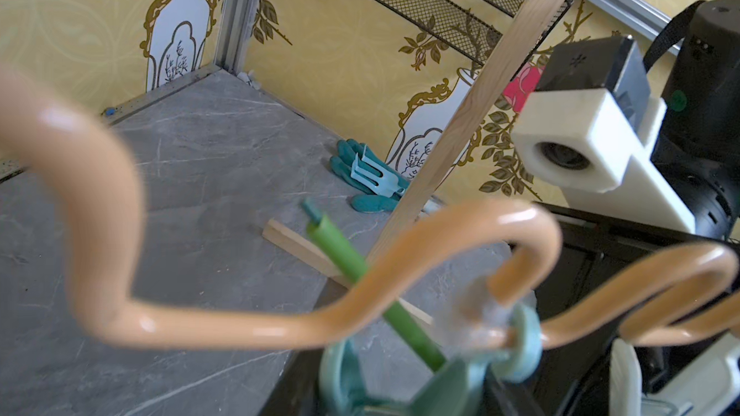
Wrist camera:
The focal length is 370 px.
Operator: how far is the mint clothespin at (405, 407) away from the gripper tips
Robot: 1.0 cm
